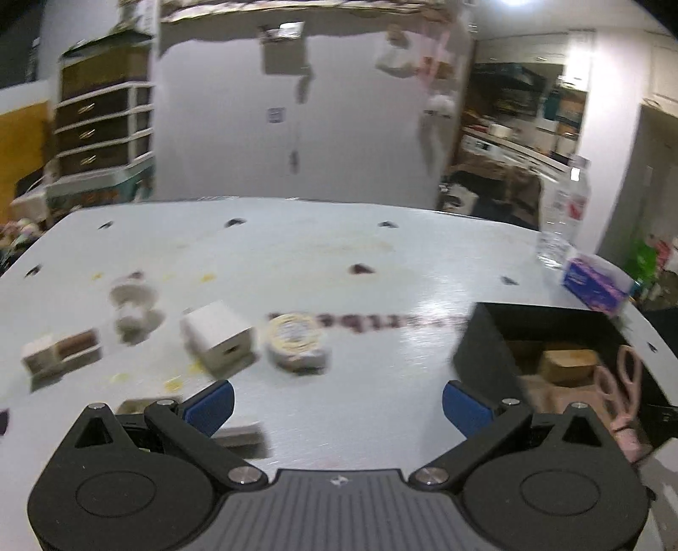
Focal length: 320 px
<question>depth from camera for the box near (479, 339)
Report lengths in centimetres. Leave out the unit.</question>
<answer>24.0</answer>
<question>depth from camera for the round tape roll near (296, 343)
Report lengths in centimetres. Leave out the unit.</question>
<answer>26.4</answer>
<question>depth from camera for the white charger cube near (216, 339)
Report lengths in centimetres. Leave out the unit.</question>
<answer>24.0</answer>
